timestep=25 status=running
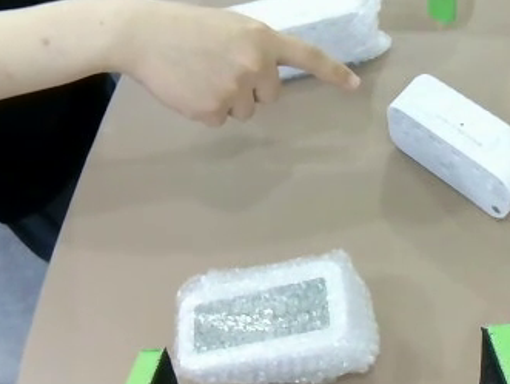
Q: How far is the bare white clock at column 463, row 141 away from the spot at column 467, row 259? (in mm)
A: 104
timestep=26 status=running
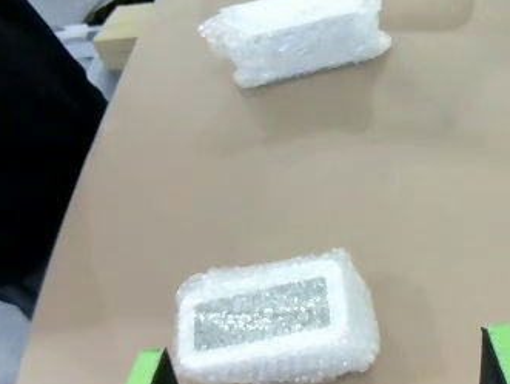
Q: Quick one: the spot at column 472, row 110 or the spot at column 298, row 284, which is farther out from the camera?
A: spot at column 472, row 110
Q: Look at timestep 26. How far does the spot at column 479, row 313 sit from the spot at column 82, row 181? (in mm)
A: 423
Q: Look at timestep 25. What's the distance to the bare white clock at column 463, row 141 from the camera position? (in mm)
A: 429
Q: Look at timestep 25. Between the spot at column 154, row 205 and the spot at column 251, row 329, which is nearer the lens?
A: spot at column 251, row 329
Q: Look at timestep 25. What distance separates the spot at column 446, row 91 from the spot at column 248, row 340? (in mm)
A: 264
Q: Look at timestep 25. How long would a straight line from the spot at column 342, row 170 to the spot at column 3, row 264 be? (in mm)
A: 1565
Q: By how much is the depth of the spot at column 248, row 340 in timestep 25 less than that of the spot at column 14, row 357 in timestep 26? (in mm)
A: 1183
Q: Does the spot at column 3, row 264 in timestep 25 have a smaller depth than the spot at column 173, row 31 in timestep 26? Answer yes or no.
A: no
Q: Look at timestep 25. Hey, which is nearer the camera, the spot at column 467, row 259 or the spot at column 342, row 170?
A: spot at column 467, row 259
